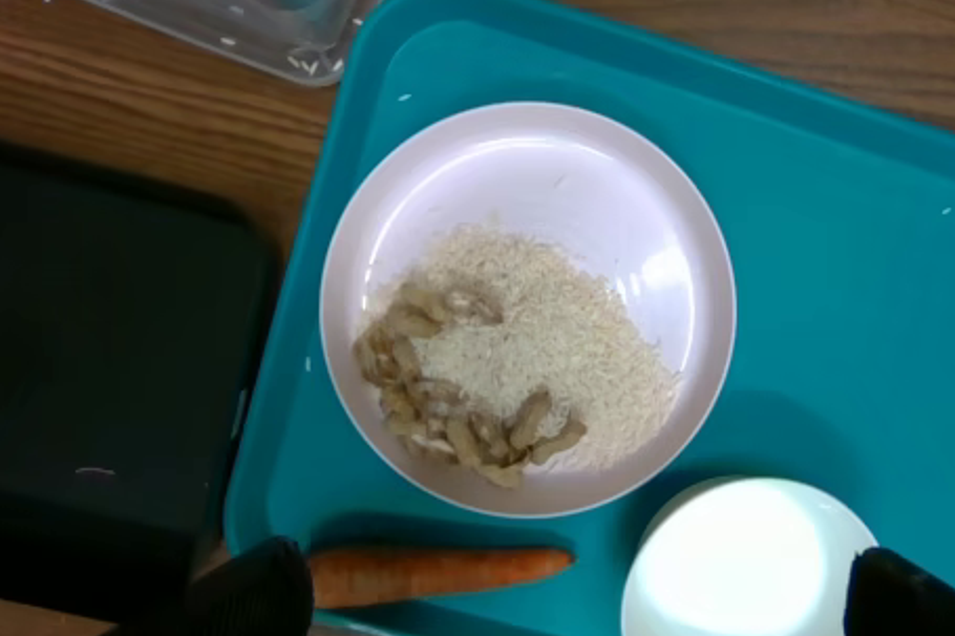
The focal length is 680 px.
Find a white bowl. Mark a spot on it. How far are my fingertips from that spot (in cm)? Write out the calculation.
Where the fingertips would meet: pixel (574, 575), depth ≈ 9.5 cm
White bowl: pixel (540, 171), depth ≈ 31.5 cm
Ahead = object depth - fingertip depth = 31.5 - 9.5 = 22.0 cm
Right of the fingertips ≈ -1.8 cm
Down from the fingertips ≈ -10.9 cm
Total distance = sqrt(ahead^2 + right^2 + down^2) = sqrt(22.0^2 + (-1.8)^2 + (-10.9)^2) = 24.6 cm
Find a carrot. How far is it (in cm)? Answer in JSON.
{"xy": [362, 576], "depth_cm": 30.0}
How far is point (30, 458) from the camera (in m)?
0.31
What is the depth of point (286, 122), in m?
0.32
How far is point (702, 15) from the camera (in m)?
0.32
